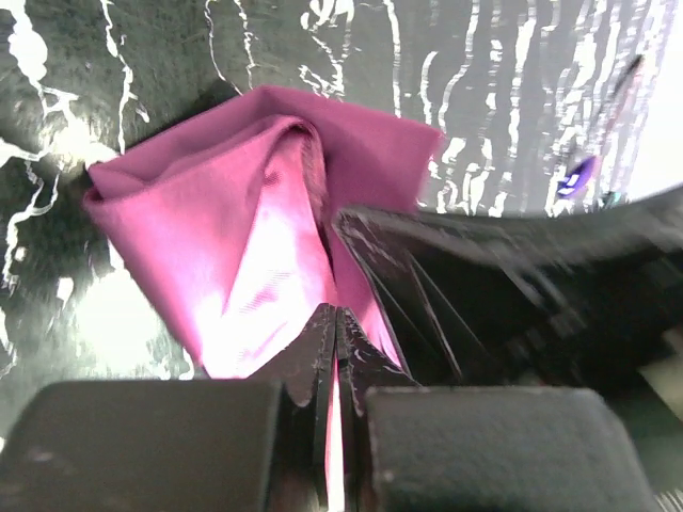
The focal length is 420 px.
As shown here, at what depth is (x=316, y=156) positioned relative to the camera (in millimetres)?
165

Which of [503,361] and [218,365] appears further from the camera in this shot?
[218,365]

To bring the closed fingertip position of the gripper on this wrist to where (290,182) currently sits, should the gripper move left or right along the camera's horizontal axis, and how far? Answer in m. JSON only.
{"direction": "left", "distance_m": 0.020}

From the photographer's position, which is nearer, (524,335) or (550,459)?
(550,459)

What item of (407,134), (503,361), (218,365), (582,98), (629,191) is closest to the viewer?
(503,361)

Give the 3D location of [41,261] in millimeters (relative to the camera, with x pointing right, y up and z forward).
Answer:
(-103, -1, 140)

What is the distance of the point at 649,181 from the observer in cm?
61.4

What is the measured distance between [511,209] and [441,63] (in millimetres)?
167

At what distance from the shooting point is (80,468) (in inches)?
1.15

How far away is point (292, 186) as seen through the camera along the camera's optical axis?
17.4cm

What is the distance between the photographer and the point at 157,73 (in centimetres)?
14.7

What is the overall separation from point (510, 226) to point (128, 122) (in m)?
0.134

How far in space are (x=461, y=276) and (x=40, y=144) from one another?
13.9cm

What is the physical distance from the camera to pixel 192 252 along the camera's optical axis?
0.479ft

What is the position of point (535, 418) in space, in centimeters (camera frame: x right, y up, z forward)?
(1.5, -1.2, 3.2)

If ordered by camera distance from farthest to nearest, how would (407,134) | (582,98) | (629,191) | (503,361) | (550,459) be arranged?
(629,191) > (582,98) > (407,134) > (503,361) > (550,459)

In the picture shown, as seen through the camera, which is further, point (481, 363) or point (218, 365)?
point (218, 365)

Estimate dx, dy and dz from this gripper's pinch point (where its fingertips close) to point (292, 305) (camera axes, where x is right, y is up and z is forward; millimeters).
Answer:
(-23, -4, 60)

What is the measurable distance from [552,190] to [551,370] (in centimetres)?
35.9

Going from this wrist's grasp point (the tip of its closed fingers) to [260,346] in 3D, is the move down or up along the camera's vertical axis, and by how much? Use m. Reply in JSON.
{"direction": "down", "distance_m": 0.023}

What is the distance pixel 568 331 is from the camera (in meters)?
0.102

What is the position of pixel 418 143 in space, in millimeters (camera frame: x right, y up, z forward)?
(26, 40, 142)

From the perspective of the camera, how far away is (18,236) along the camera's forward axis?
0.439ft

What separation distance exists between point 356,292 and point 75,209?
0.116 metres

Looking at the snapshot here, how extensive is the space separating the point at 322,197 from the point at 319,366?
0.342ft

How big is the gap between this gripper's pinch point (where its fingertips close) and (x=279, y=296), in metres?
0.060

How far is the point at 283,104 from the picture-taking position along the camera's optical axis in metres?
0.156
